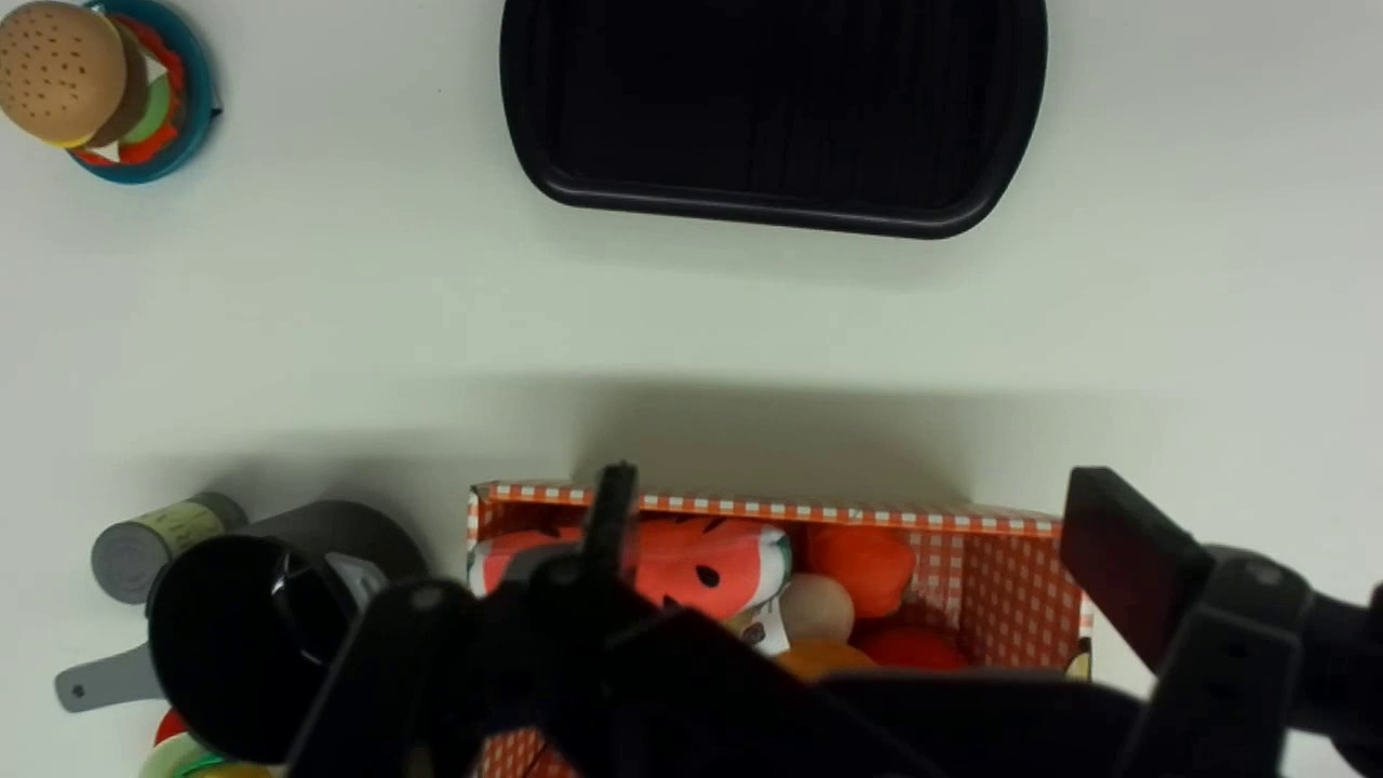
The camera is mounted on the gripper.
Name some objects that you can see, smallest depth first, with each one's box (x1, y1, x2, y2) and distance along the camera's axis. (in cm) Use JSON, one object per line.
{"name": "toy egg", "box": [780, 574, 855, 642], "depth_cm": 34.5}
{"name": "orange toy fruit", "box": [806, 525, 916, 618], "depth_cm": 37.4}
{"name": "orange toy fruit", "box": [856, 627, 969, 671], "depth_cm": 38.0}
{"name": "red checkered box", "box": [467, 482, 1092, 778], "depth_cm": 38.4}
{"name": "toy hamburger", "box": [0, 0, 218, 184], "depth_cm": 38.5}
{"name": "gray utensil", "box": [55, 644, 164, 713], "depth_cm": 39.1}
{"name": "small tin can", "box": [91, 493, 247, 604], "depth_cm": 39.3}
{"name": "black tray", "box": [500, 0, 1047, 238], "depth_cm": 39.3}
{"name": "blue toy plate", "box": [72, 0, 219, 185], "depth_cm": 41.6}
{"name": "black cup", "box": [148, 501, 427, 764], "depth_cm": 42.3}

